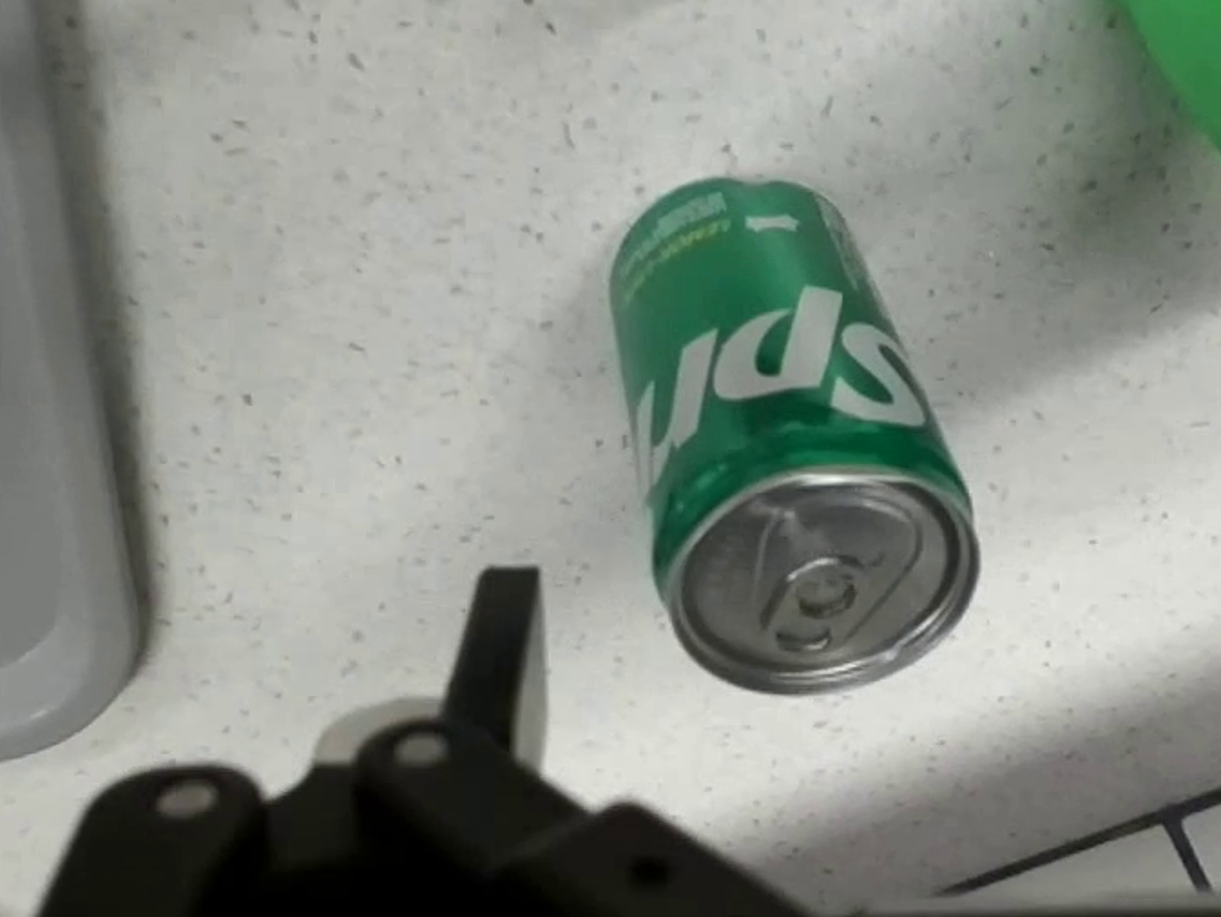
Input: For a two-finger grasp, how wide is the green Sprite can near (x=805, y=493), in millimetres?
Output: 52 mm.
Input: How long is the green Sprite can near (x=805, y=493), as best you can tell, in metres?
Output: 0.11 m.
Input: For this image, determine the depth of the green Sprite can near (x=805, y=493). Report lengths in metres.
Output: 0.21 m.
